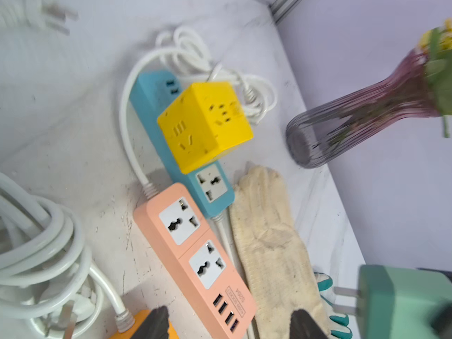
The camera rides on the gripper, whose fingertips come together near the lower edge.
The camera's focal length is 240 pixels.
how far the plug located at <403, 309> from gripper fingers
Answer in cm. Answer: 10.0 centimeters
